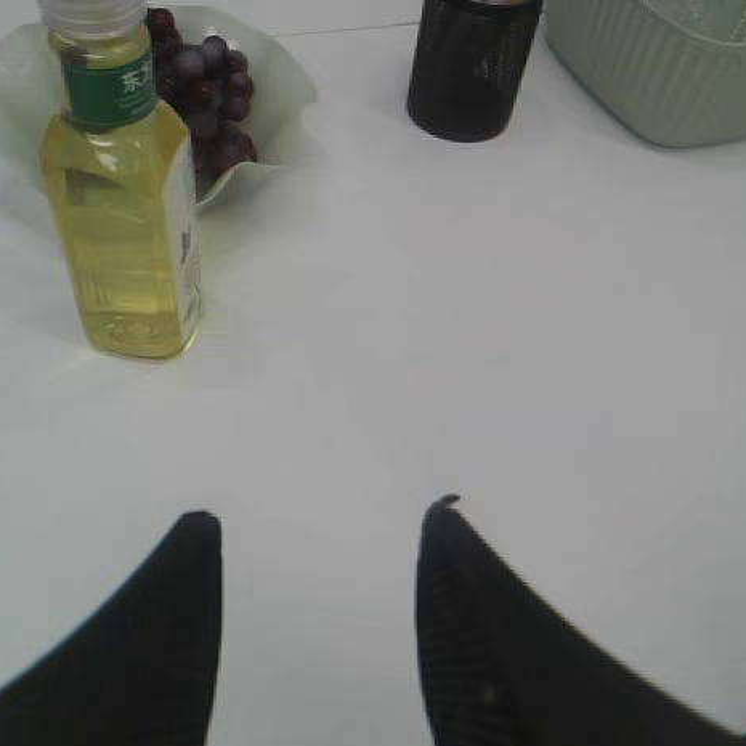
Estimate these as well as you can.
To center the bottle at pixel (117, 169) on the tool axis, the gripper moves 0.086 m left and 0.026 m up.
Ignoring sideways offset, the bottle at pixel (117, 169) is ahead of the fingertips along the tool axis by 0.251 m.
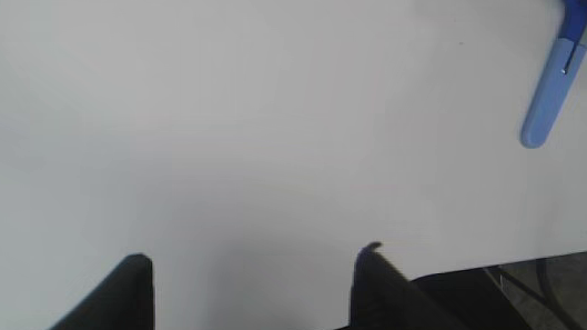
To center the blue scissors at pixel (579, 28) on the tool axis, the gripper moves 0.204 m right and 0.020 m up.
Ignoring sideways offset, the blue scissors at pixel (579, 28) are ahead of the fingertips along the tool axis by 0.244 m.
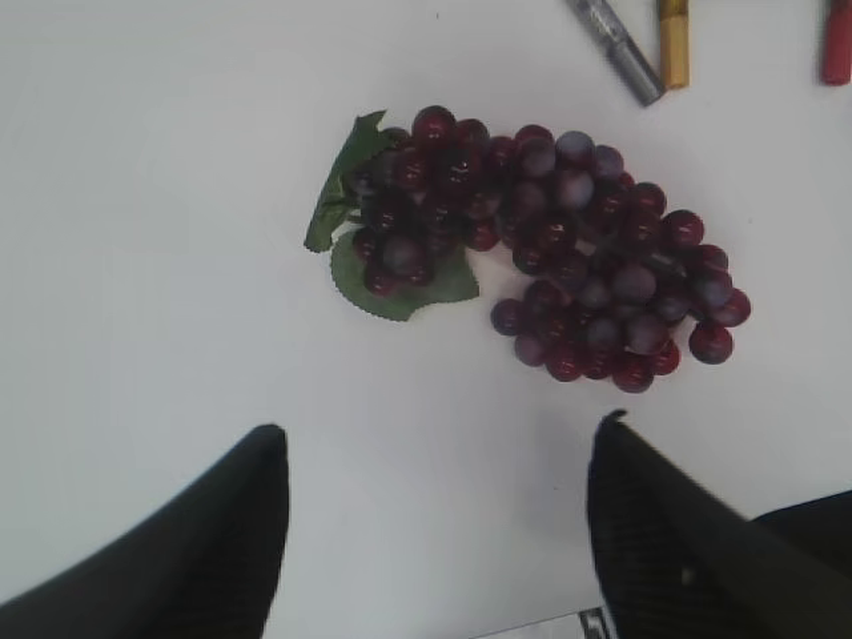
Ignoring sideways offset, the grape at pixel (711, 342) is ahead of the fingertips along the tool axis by 0.162 m.
